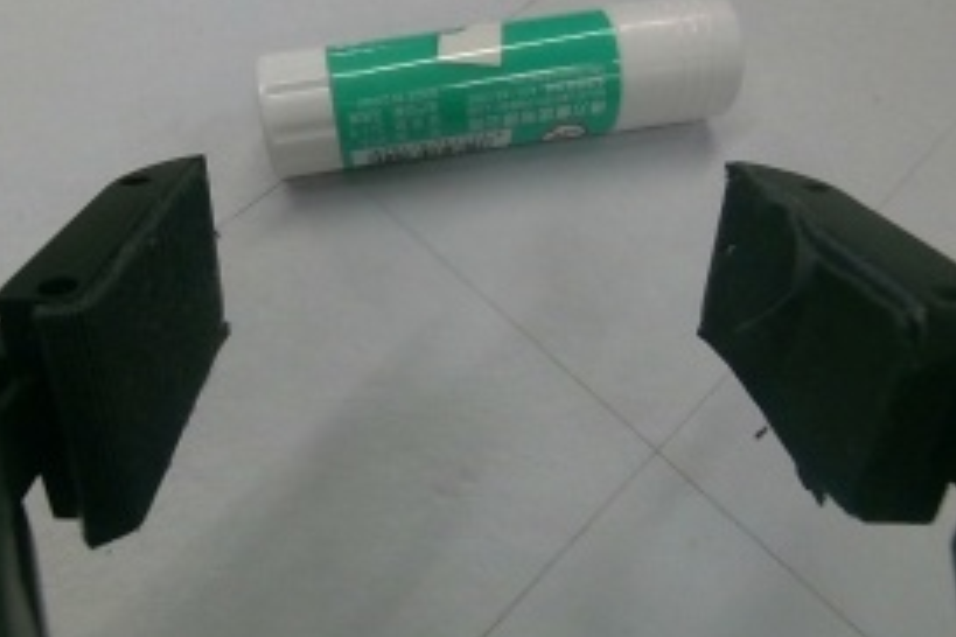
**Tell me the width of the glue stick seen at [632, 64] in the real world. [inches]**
1.0 inches

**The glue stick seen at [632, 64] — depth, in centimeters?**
15.0 centimeters

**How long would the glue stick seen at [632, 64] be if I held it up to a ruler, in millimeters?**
96 millimeters

